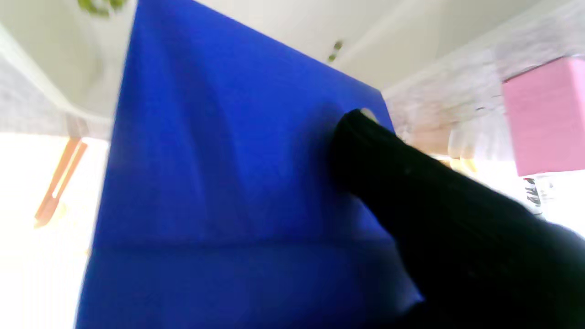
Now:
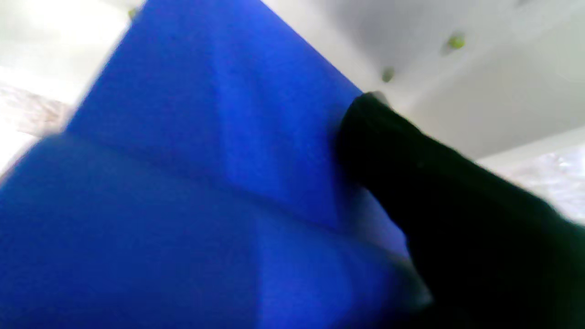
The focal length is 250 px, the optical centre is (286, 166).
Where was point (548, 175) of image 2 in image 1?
[411, 103]
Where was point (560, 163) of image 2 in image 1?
[411, 97]
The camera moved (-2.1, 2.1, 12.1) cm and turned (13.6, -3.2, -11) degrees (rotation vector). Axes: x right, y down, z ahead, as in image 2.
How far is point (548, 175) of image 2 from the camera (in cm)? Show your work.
Same point in image 1: (411, 103)
Lens distortion: small
Corrected for the turn = (411, 103) rotated by (-13.6, 3.2, 11) degrees = (430, 189)
Parallax in x = 430 − 548 = -118 px
Pixels from centre = 430 − 286 = 144 px
Depth = (focal length × move right − pixels from centre × move ahead) ÷ parallax = (250 × (-2.1) − 144 × 12.1) ÷ (-118) = (-525 − 1742.4) ÷ (-118) = -2267.4 ÷ (-118) = 19.2 cm
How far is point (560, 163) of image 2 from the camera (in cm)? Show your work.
Same point in image 1: (411, 97)
Lens distortion: too large to triangulate
Estimated depth ≈ 17.0 cm
